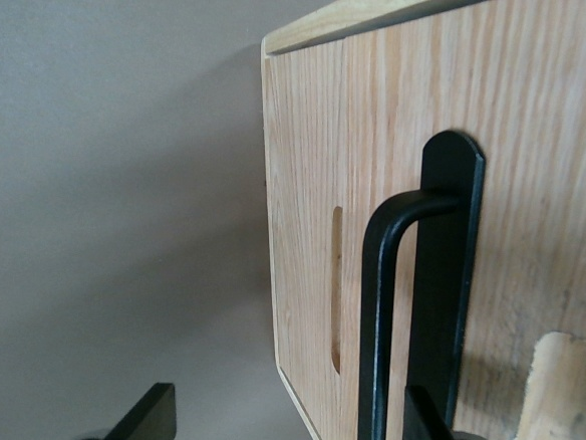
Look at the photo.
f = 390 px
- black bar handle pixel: [378, 333]
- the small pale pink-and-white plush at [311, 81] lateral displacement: not in view
